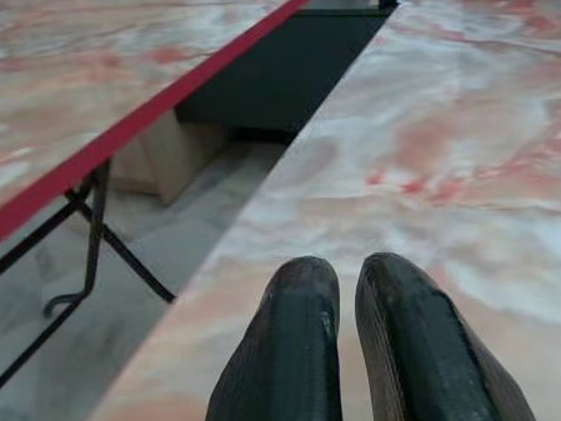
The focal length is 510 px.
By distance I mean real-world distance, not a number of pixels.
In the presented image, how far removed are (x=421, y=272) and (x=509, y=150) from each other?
226 mm

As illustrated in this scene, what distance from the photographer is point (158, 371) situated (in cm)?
18.7

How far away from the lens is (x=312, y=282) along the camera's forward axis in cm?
8.1

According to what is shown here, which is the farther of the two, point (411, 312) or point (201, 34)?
point (201, 34)

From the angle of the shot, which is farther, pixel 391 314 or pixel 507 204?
pixel 507 204

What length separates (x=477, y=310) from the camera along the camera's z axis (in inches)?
7.32

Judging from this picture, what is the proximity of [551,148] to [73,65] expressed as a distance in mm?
462

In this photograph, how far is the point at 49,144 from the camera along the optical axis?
0.374 meters

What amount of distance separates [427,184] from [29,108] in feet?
1.136

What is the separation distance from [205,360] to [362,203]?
4.53 inches

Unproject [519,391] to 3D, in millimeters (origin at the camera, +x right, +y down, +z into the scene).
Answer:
(32, 24, 65)

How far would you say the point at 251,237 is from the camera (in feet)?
0.801

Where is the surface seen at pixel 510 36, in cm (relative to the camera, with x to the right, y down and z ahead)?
(21.0, -15.9, 45.9)

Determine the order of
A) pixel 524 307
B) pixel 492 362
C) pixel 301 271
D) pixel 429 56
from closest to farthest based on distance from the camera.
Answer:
pixel 492 362, pixel 301 271, pixel 524 307, pixel 429 56

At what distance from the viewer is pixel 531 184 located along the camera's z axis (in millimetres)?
252

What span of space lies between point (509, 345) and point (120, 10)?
0.747 metres

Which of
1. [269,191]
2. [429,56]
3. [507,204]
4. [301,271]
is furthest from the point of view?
[429,56]

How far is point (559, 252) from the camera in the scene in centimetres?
20.6

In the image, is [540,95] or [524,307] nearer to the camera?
[524,307]

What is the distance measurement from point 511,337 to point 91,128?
0.329 metres

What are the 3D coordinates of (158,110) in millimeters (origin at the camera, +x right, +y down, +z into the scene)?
(-104, -85, 446)

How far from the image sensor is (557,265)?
200mm

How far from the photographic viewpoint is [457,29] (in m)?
0.497
